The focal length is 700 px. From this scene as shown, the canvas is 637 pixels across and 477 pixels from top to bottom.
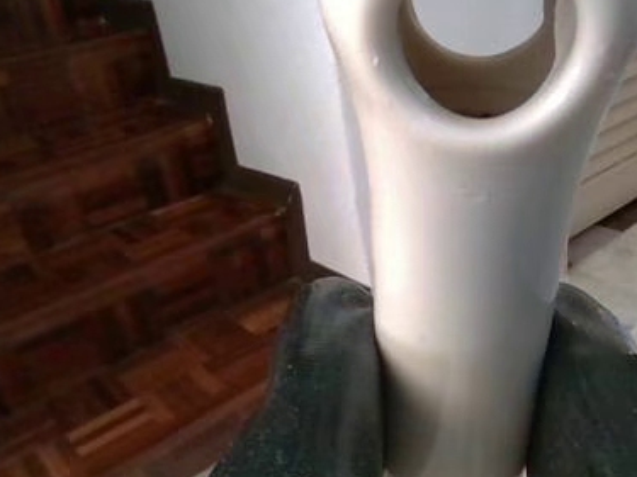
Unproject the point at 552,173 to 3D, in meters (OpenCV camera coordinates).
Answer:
(0.021, -0.006, 0.060)

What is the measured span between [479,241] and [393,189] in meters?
0.010

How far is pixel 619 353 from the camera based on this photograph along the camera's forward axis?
2.83 inches

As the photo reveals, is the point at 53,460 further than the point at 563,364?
Yes

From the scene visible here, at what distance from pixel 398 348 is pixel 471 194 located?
0.023 meters

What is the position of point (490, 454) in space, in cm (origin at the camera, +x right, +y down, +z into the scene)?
(2.1, 2.7, 8.2)

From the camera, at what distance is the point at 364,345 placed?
3.16 inches

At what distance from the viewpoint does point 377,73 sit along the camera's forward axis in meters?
0.063

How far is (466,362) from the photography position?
74 mm

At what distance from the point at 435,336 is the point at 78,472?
41.18 inches

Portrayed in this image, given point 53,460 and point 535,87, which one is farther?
point 53,460

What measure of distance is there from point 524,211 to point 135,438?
3.528ft

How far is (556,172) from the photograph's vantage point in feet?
0.196

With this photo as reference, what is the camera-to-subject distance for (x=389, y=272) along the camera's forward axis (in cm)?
7.5

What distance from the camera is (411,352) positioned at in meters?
0.077

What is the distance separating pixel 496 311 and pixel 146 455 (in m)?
1.037

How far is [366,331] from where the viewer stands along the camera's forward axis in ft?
0.271

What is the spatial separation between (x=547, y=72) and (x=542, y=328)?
2.7cm

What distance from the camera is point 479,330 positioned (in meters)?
0.070

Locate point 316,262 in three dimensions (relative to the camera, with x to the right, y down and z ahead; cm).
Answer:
(0.0, 4.7, 133.5)

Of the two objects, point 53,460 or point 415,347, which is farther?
point 53,460
